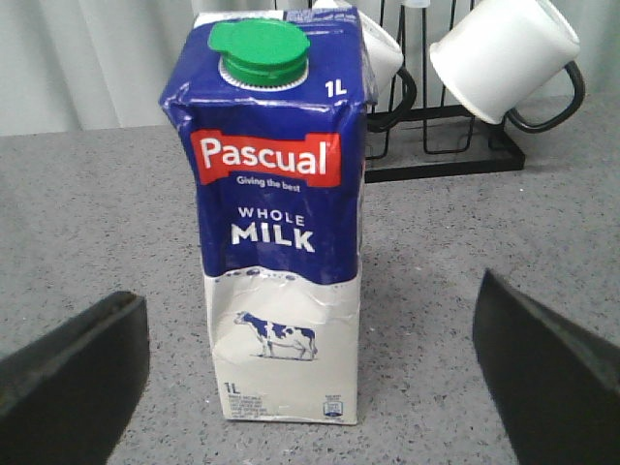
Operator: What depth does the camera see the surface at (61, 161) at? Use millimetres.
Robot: 548 millimetres
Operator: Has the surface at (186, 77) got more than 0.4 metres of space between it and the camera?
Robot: no
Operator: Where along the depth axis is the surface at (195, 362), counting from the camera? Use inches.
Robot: 12.2 inches
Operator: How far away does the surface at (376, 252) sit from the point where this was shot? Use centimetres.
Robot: 38.7 centimetres
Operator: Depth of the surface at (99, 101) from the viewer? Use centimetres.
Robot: 59.7 centimetres
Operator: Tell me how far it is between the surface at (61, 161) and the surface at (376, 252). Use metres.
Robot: 0.383 metres
